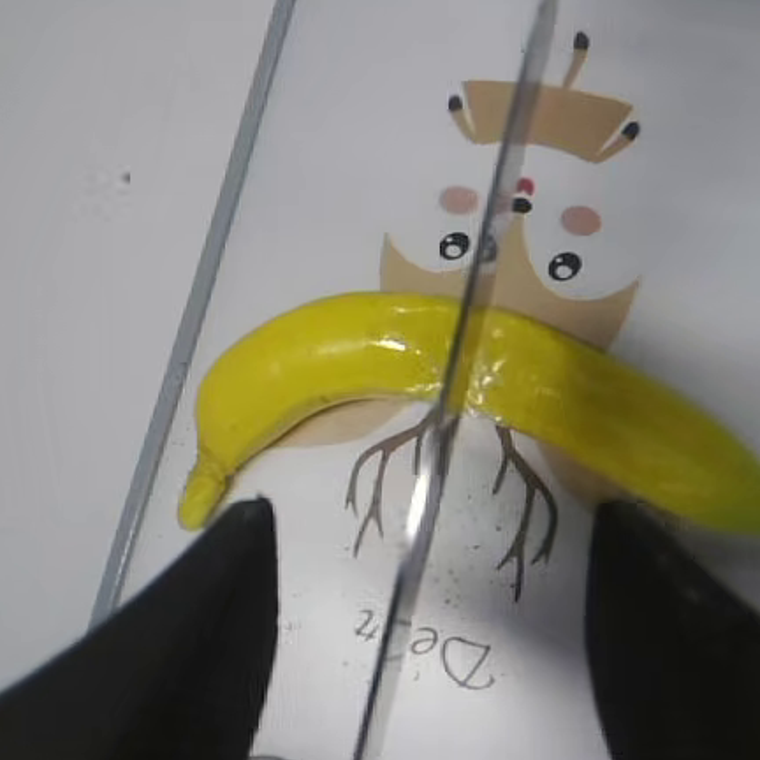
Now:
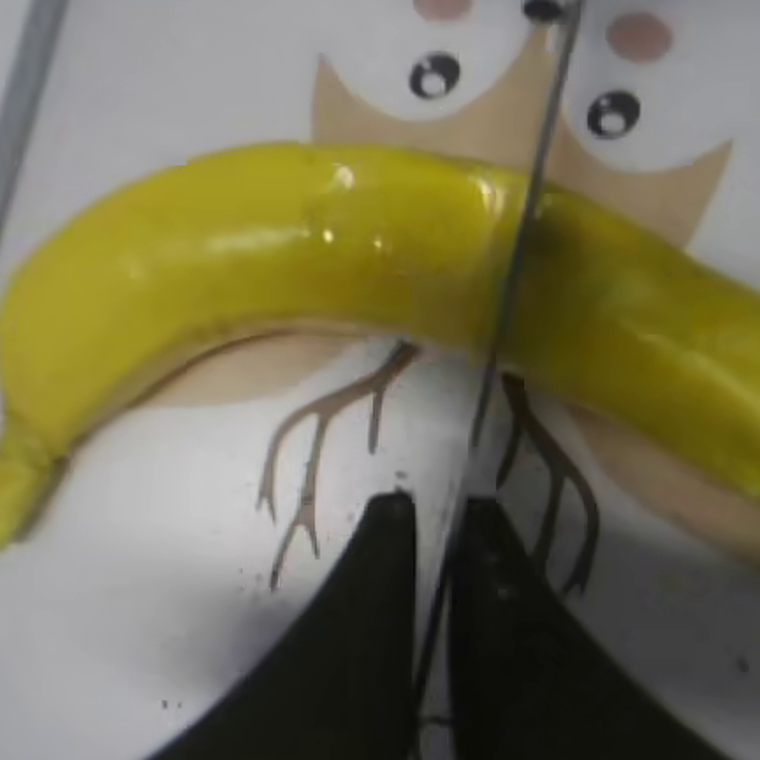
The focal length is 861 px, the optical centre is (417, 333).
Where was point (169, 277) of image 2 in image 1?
[299, 366]
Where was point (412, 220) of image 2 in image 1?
[433, 333]
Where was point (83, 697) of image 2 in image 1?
hidden
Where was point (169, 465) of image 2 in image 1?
[293, 482]
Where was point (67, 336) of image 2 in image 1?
[241, 400]
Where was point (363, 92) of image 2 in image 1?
[411, 255]
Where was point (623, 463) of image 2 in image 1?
[570, 481]
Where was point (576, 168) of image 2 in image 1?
[541, 299]
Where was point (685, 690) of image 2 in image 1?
hidden
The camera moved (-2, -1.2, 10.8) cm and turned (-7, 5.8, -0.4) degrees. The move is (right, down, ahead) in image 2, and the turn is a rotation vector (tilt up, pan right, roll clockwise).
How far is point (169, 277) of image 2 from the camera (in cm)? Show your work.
Match in image 1: (299, 366)
Lens distortion: small
Corrected for the turn = (299, 366) rotated by (7, -5.8, 0.4) degrees = (208, 259)
Parallax in x = 208 - 169 = 39 px
Pixels from centre = 208 - 417 = -209 px
Depth = (focal length * move right - pixels from centre * move ahead) / parallax = (861 * (-2) - (-209) * 10.8) / 39 = (-1722 - (-2257.2)) / 39 = 535.2 / 39 = 13.7 cm
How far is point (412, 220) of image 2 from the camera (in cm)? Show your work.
Match in image 1: (433, 333)
Lens distortion: small
Corrected for the turn = (433, 333) rotated by (7, -5.8, 0.4) degrees = (346, 227)
Parallax in x = 346 - 412 = -66 px
Pixels from centre = 346 - 417 = -71 px
Depth = (focal length * move right - pixels from centre * move ahead) / parallax = (861 * (-2) - (-71) * 10.8) / (-66) = (-1722 - (-766.8)) / (-66) = -955.2 / (-66) = 14.5 cm
